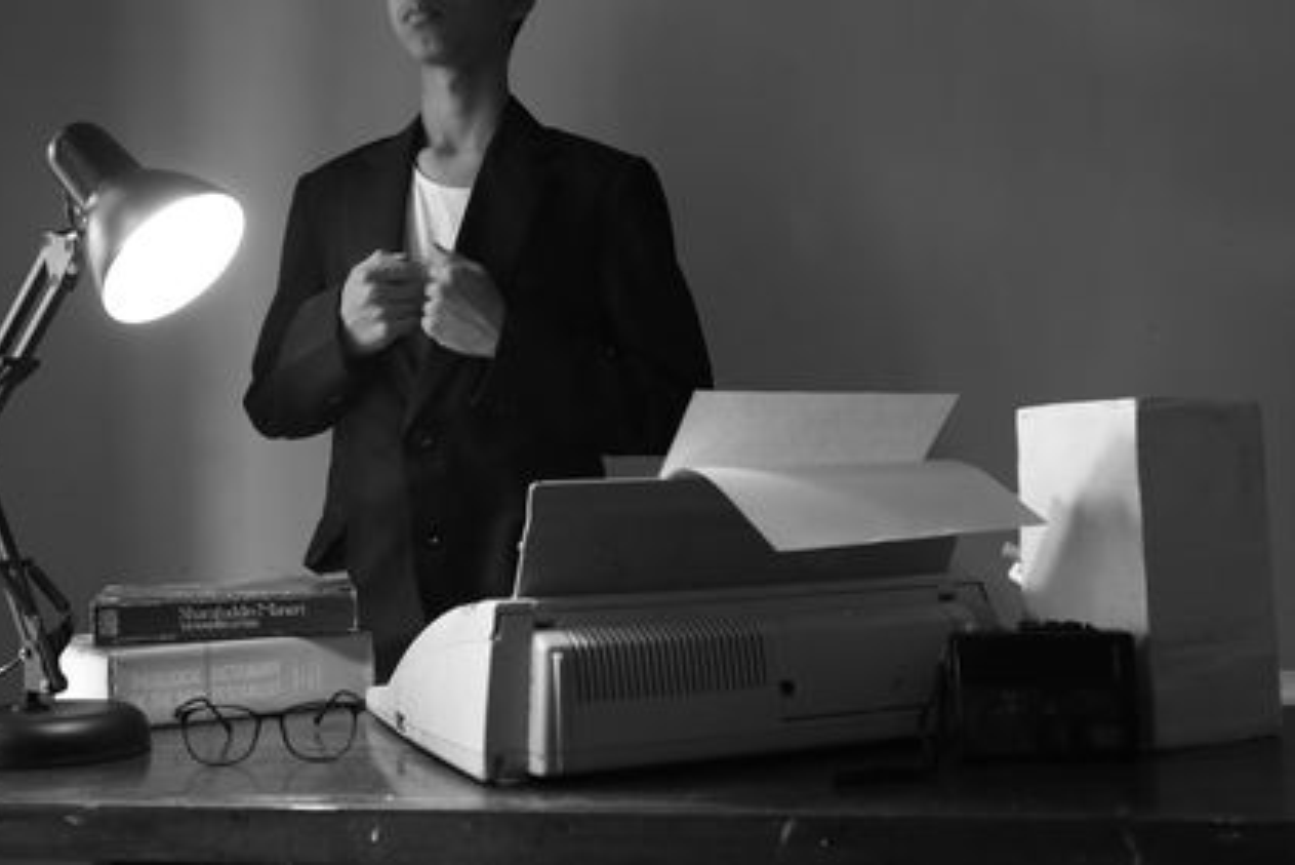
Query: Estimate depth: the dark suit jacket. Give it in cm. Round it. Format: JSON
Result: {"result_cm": 249}
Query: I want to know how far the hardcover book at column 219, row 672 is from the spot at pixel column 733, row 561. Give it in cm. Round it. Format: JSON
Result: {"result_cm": 45}
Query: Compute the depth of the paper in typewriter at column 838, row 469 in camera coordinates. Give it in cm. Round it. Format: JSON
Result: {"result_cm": 165}
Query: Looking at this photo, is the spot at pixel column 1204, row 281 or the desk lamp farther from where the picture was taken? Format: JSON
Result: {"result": "spot at pixel column 1204, row 281"}
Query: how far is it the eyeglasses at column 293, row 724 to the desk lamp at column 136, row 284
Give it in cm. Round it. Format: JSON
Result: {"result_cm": 38}
